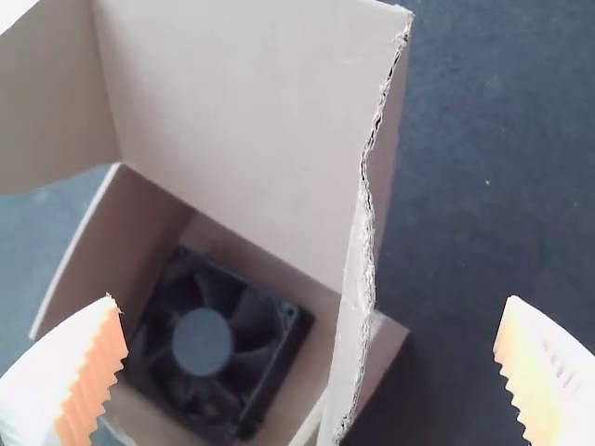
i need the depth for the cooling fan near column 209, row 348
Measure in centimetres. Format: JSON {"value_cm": 29.4}
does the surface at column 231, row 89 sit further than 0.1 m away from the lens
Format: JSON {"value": true}
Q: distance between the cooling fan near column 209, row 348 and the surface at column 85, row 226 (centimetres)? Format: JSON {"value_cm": 10.3}
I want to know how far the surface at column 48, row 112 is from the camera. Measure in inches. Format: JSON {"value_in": 7.8}
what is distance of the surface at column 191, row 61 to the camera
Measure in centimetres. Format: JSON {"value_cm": 17.6}
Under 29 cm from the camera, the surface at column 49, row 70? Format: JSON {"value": true}
